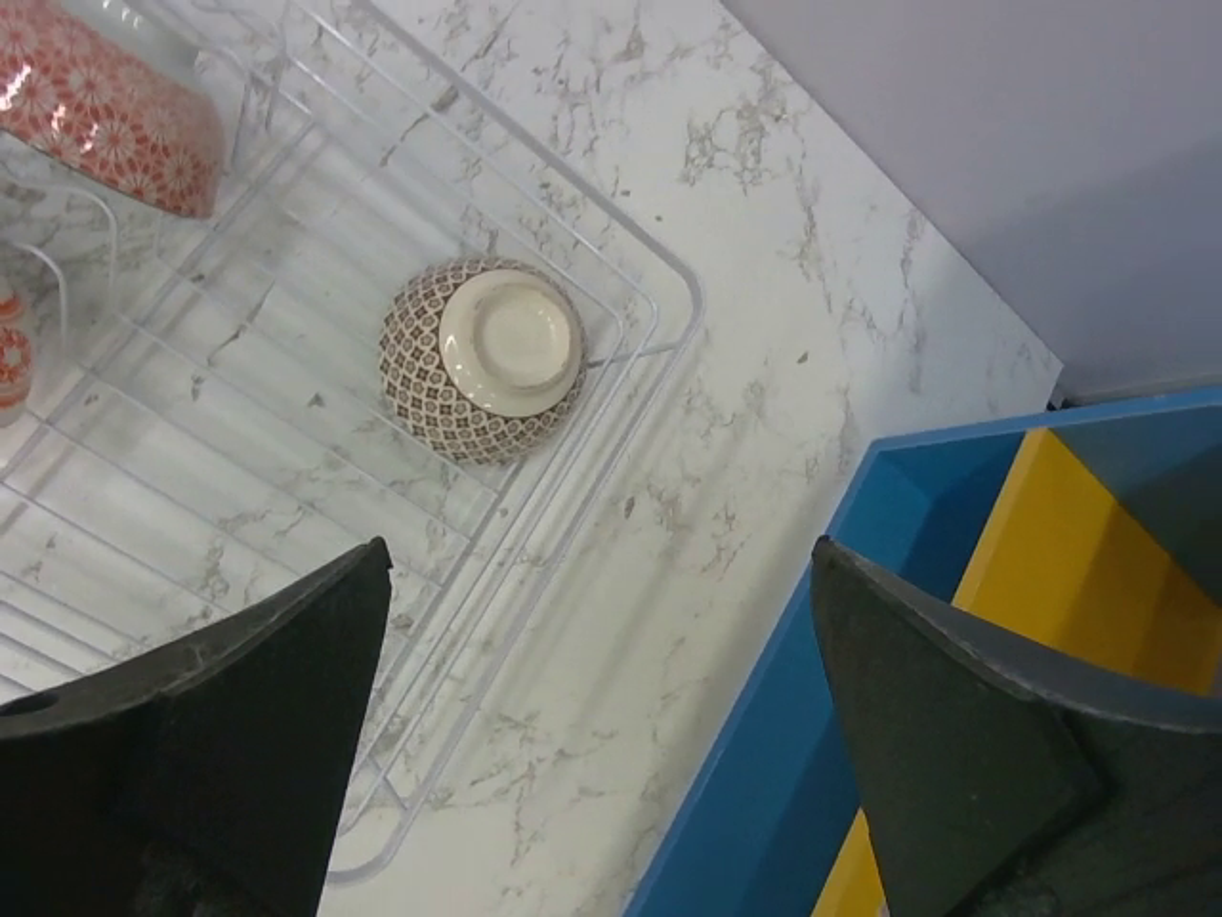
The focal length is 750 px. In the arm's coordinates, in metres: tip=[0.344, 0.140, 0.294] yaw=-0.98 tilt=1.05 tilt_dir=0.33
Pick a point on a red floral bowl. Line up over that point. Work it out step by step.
Red floral bowl: at (100, 90)
Spot straight below the gripper: (390, 560)
Offset right in the picture ~ -0.123 m
Offset up in the picture ~ 0.168 m
Picture right, in the arm's axes = (cos(yaw), sin(yaw)) = (cos(-0.98), sin(-0.98)) = (0.557, -0.830)
Picture up, in the arm's axes = (-sin(yaw), cos(yaw)) = (0.830, 0.557)
Move = offset right * picture right + offset up * picture up = -0.123 * (0.557, -0.830) + 0.168 * (0.830, 0.557) = (0.071, 0.196) m
Target = tip + move = (0.344, 0.140) + (0.071, 0.196) = (0.415, 0.336) m
Distance to move = sqrt(0.071**2 + 0.196**2) = 0.208 m
Lined up to begin with (within 0.02 m)? 0.208 >= 0.02, so no
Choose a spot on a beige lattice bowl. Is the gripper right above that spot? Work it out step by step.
Beige lattice bowl: at (482, 367)
Spot straight below the gripper: (390, 560)
Offset right in the picture ~ 0.028 m
Offset up in the picture ~ 0.090 m
Picture right, in the arm's axes = (cos(yaw), sin(yaw)) = (cos(-0.98), sin(-0.98)) = (0.557, -0.830)
Picture up, in the arm's axes = (-sin(yaw), cos(yaw)) = (0.830, 0.557)
Move = offset right * picture right + offset up * picture up = 0.028 * (0.557, -0.830) + 0.090 * (0.830, 0.557) = (0.090, 0.027) m
Target = tip + move = (0.344, 0.140) + (0.090, 0.027) = (0.434, 0.167) m
Distance to move = sqrt(0.090**2 + 0.027**2) = 0.094 m
Lined up (within 0.02 m)? 0.094 >= 0.02, so no
